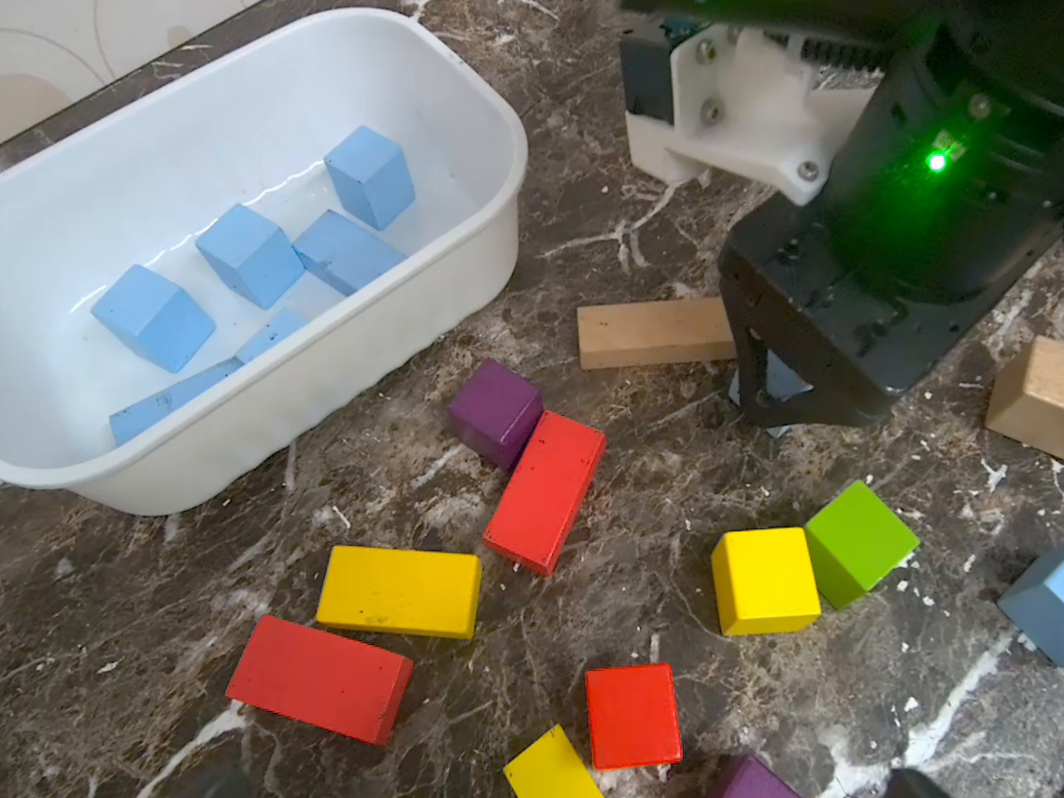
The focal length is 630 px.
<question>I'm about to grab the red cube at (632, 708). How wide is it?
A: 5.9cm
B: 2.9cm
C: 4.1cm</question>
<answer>B</answer>
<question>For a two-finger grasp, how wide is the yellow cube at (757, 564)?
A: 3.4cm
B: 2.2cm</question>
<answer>A</answer>
